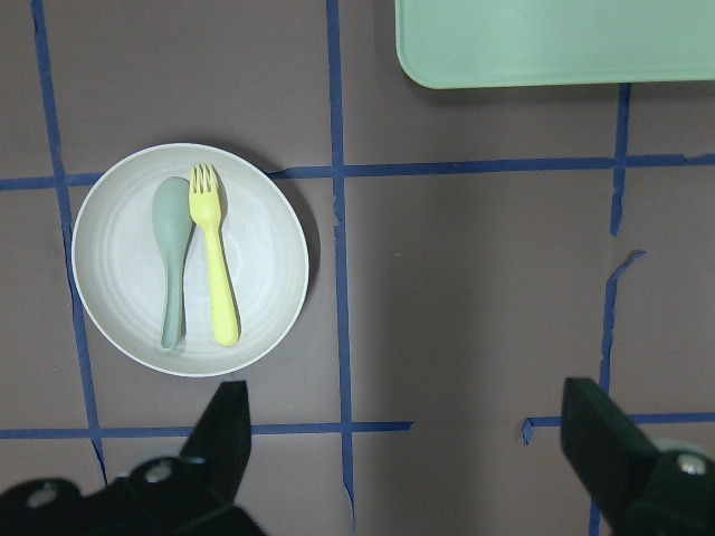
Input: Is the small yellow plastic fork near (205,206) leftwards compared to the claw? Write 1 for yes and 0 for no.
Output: 1
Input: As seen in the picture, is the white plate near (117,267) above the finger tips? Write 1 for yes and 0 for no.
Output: 1
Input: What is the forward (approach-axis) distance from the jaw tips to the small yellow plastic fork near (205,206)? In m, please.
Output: 0.289
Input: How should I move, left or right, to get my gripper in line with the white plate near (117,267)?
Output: left
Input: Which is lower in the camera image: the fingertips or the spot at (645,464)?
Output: the spot at (645,464)
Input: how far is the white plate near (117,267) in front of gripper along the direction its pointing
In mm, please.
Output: 300
